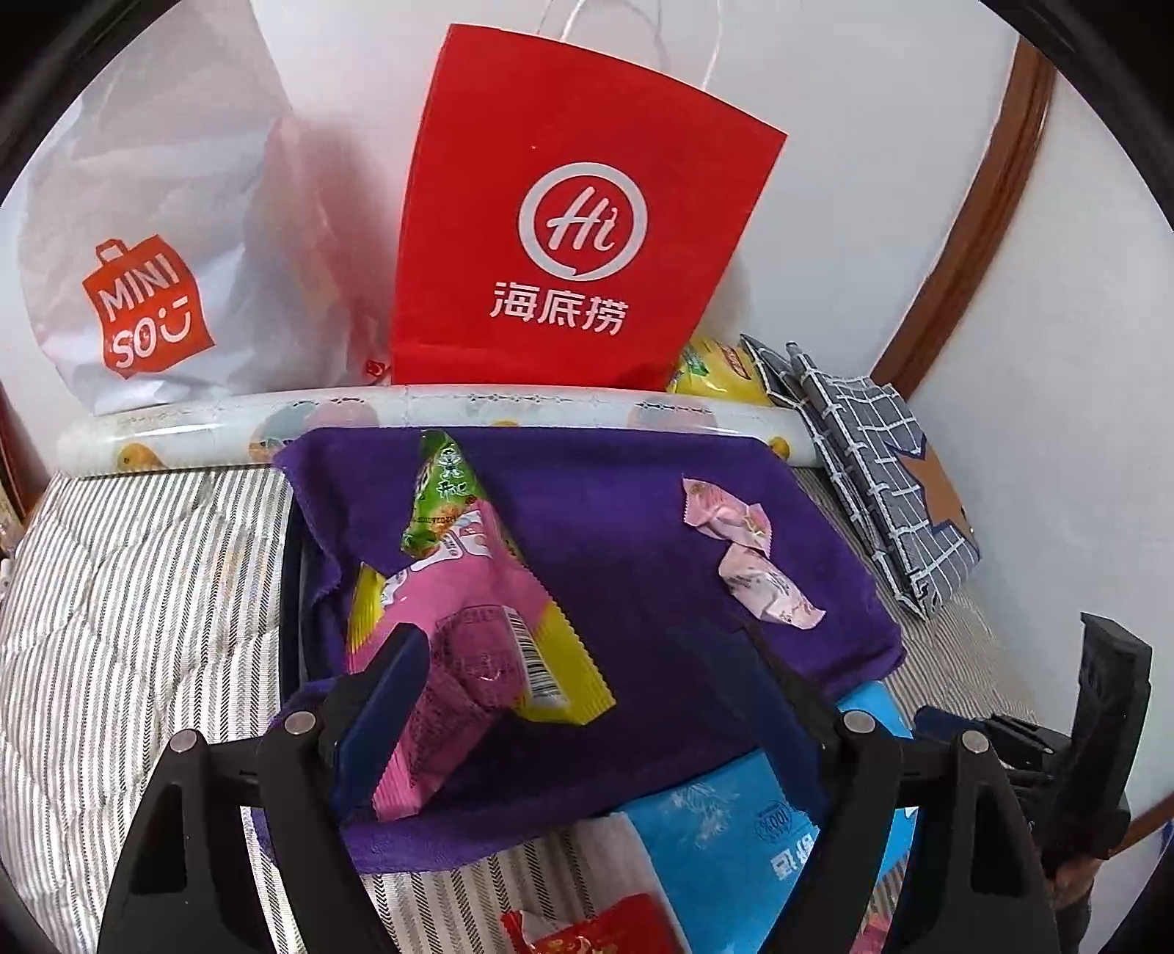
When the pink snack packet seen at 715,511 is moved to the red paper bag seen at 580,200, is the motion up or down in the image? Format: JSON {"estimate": "up"}
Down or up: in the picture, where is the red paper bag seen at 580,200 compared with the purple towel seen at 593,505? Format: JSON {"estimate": "up"}
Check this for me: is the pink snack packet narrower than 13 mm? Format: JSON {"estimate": false}
